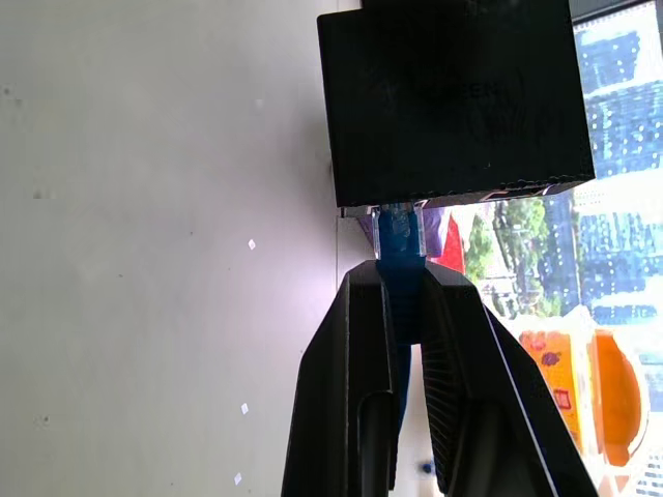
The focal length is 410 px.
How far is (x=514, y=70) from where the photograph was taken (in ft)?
0.273

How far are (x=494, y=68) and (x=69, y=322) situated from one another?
0.160 metres

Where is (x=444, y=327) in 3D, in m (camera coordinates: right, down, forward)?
(0.020, 0.013, 0.069)

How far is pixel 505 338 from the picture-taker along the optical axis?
0.234 feet

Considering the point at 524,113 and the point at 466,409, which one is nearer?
the point at 466,409

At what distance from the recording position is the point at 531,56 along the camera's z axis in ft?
0.272

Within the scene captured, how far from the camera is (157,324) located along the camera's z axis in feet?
0.610

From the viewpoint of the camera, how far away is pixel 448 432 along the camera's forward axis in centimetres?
6.7

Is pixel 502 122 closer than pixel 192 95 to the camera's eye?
Yes

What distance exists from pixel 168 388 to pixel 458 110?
0.564 ft

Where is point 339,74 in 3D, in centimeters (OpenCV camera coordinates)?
(0.3, -3.7, 8.6)

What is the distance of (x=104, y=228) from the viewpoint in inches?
6.53

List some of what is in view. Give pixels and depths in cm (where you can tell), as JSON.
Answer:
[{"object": "small black box", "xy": [452, 104], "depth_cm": 8.4}, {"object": "blue Ethernet cable", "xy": [399, 233]}]

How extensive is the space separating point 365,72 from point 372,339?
0.180 ft

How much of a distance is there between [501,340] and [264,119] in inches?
9.21

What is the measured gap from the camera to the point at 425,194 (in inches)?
3.29

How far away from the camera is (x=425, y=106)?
8.5cm

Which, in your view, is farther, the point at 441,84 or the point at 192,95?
the point at 192,95
